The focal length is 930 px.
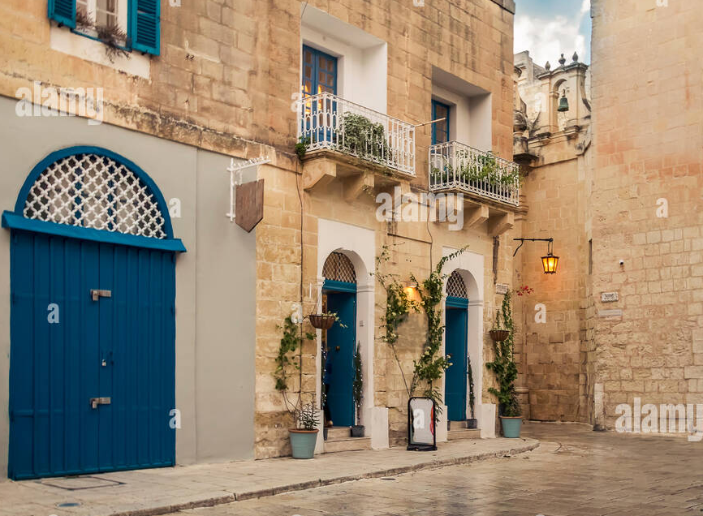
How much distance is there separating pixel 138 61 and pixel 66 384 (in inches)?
160

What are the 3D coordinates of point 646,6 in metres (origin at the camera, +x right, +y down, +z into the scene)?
(6.49, -5.53, 19.90)

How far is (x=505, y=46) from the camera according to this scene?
18.9 meters

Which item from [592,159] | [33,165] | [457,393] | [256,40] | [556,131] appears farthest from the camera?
[556,131]

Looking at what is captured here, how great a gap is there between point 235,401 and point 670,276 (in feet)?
34.6

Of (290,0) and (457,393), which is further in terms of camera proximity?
(457,393)

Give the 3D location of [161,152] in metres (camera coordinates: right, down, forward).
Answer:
(-2.40, -1.34, 11.97)

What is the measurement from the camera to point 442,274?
16679mm

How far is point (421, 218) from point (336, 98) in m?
3.25

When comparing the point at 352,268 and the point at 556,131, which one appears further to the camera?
the point at 556,131

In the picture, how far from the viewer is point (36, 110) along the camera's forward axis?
34.9ft

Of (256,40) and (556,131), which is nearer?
(256,40)

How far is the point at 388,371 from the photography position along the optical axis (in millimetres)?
15271

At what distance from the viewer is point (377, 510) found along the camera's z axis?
9.20 metres

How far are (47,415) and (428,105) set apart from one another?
29.7 feet

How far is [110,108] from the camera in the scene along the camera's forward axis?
11.4 m

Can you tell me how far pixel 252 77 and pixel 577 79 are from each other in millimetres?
14093

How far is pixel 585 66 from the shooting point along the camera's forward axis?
82.2ft

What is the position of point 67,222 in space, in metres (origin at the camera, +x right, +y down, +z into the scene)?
(-3.26, -0.41, 10.95)

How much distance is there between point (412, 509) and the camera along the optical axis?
9.25 m

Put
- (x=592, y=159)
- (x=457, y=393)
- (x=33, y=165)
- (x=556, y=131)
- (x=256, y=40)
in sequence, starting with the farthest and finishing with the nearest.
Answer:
(x=556, y=131) → (x=592, y=159) → (x=457, y=393) → (x=256, y=40) → (x=33, y=165)

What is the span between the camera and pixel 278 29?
45.2 ft

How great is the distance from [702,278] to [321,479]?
1073 cm
